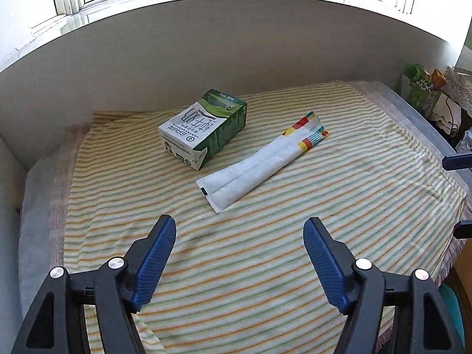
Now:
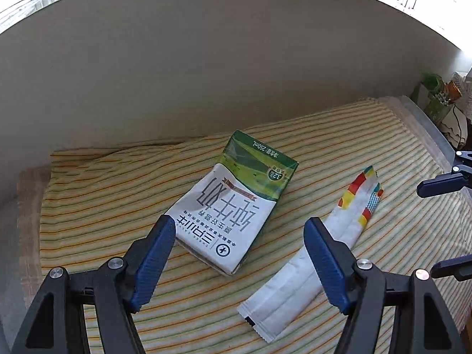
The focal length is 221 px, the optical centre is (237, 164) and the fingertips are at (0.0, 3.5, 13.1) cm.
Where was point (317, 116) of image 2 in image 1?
[283, 90]
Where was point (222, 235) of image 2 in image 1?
[192, 133]
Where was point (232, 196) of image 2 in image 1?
[202, 118]
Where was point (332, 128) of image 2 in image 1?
[292, 96]
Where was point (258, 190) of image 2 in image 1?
[217, 115]
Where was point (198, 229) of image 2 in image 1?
[179, 130]
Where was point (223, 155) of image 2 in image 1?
[200, 99]
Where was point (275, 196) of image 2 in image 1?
[227, 116]
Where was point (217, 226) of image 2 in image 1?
[190, 130]
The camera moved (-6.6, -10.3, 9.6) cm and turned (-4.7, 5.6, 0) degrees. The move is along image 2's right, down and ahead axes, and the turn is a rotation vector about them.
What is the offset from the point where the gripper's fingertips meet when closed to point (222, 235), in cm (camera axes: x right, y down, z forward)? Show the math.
In image 1: (192, 133)
Lens distortion: small
With the camera's turn undone = (192, 133) rotated by (4.7, -5.6, 0) degrees = (168, 113)
Shift in y = 113 - 235 = -122 px
Pixels from centre = 113 - 164 = -51 px
Depth = (focal length * move down - pixels from centre * move ahead) / shift = (221 * (-10.3) - (-51) * 9.6) / (-122) = (-2276.3 - (-489.6)) / (-122) = -1786.7 / (-122) = 14.6 cm
Right of the camera ~ -1.1 cm
Down from the camera ~ 4.9 cm
From the fingertips = (right, down, depth) - fingertips = (-1.1, 4.9, 14.6) - (0.0, 3.5, 13.1) = (-1.1, 1.4, 1.5) cm
Would the fingertips close on that exact spot? no
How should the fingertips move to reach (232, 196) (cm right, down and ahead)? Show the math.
In image 1: (202, 118)
Lens distortion: small
With the camera's turn undone = (202, 118) rotated by (4.7, -5.6, 0) degrees = (178, 98)
Shift in y = 98 - 196 = -98 px
Pixels from centre = 98 - 164 = -66 px
Depth = (focal length * move down - pixels from centre * move ahead) / shift = (221 * (-10.3) - (-66) * 9.6) / (-98) = (-2276.3 - (-633.6)) / (-98) = -1642.7 / (-98) = 16.8 cm
Right of the camera = (x - centre x) * depth / focal length = (232 - 237) * 16.8 / 221 = -0.4 cm
Down from the camera = (y - centre y) * depth / focal length = (196 - 164) * 16.8 / 221 = 2.4 cm
From the fingertips = (right, down, depth) - fingertips = (-0.4, 2.4, 16.8) - (0.0, 3.5, 13.1) = (-0.4, -1.1, 3.7) cm
Would the fingertips close on that exact spot? no
